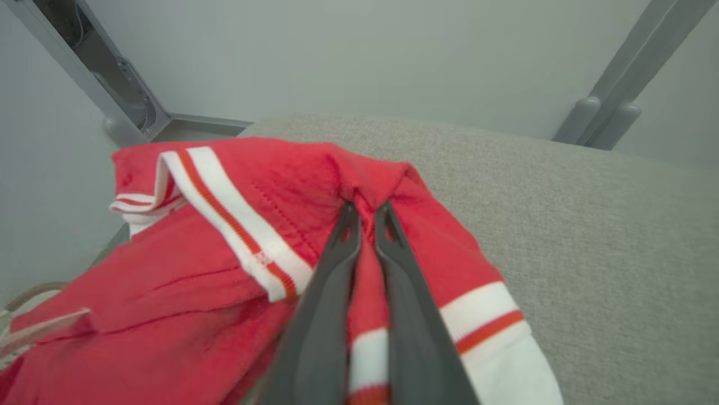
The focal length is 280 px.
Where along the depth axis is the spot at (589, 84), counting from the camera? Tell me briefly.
The camera depth at the spot at (589, 84) is 17.0 inches.

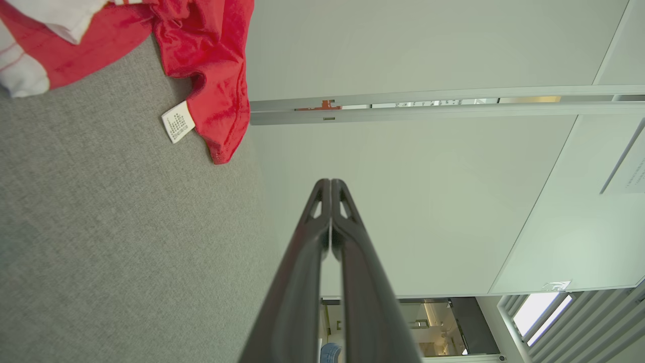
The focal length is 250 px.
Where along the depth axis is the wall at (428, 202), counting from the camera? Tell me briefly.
The camera depth at the wall at (428, 202) is 34.5 inches.

